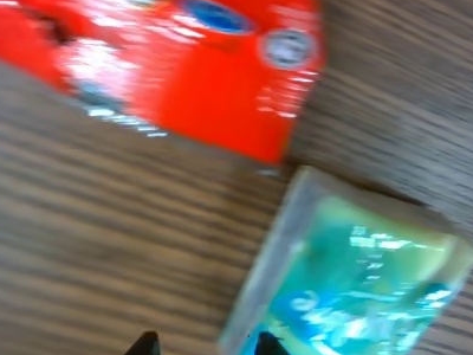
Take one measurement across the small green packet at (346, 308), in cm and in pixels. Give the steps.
Physical size ≈ 5.3 cm
Endpoints: (253, 265), (417, 341)
Size in pixels = √((417 − 253)² + (341 − 265)²) = 181 px
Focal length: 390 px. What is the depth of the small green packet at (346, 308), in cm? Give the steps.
Depth = focal length × physical size / size in pixels = 390 × 5.3 / 181 = 11.4 cm
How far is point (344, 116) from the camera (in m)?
0.113
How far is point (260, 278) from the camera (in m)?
0.121
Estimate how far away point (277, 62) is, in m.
0.081
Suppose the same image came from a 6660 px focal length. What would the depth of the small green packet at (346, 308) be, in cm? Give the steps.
Depth = focal length × physical size / size in pixels = 6660 × 5.3 / 181 = 195.0 cm
